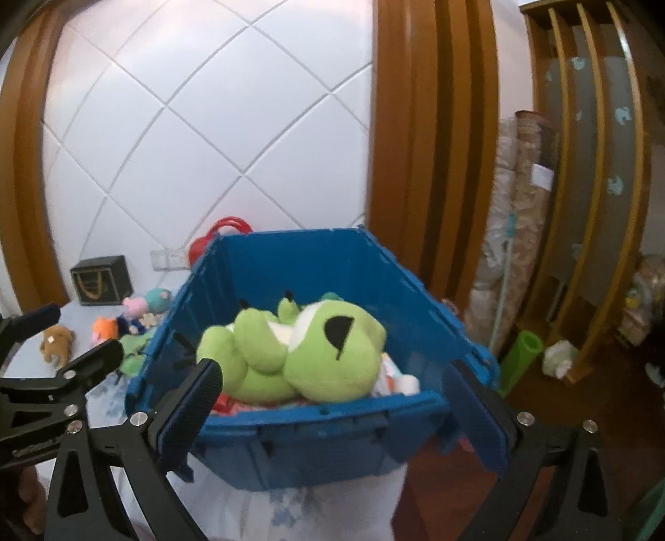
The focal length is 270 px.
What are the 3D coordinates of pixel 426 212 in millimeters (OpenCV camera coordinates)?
(315, -196, 847)

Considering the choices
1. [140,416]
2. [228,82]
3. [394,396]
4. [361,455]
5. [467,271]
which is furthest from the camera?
[467,271]

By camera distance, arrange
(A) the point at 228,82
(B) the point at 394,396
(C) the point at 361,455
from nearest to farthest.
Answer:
(B) the point at 394,396 < (C) the point at 361,455 < (A) the point at 228,82

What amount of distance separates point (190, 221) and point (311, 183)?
0.465m

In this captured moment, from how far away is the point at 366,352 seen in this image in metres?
0.216

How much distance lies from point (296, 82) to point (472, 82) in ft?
2.019

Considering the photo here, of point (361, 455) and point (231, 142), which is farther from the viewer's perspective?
point (231, 142)

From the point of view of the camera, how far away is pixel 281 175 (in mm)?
867

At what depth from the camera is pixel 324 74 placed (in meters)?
0.736

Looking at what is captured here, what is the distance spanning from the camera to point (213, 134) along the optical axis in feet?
2.498

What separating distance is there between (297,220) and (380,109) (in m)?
0.482

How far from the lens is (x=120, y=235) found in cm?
81.9

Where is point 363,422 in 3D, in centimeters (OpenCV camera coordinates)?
(2.9, 14.2, 22.1)

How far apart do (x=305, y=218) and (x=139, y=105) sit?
31.60 inches

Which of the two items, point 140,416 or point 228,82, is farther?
point 228,82

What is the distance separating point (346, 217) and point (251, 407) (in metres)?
0.795

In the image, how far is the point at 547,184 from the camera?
2.675 feet

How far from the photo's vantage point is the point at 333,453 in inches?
10.18

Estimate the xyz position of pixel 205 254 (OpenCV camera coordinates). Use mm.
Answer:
(-262, -35, 509)

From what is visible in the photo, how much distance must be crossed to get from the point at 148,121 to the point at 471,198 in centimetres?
121.3

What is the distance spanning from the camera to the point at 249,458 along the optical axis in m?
0.238

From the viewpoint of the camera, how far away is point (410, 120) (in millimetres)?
737

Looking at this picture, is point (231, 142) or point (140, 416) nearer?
point (140, 416)
